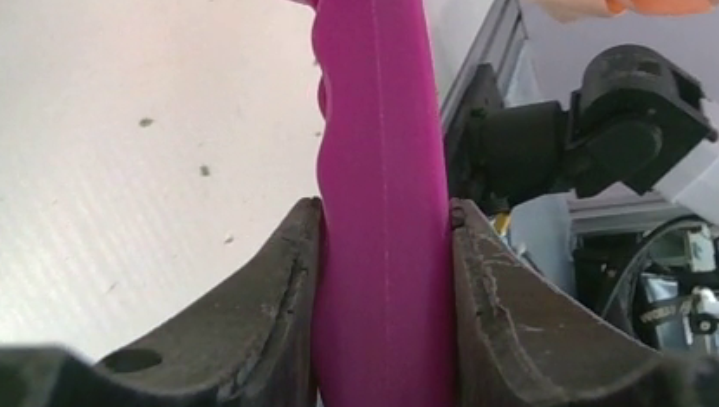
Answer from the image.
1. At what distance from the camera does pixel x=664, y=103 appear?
16.7 inches
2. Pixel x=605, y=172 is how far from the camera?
17.8 inches
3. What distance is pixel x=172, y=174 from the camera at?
9.1 inches
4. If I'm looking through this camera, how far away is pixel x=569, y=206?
33.3 inches
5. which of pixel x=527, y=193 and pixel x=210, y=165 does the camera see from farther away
Pixel x=527, y=193
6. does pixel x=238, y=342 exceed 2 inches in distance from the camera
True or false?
True
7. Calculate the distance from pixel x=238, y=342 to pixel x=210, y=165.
6.8 inches
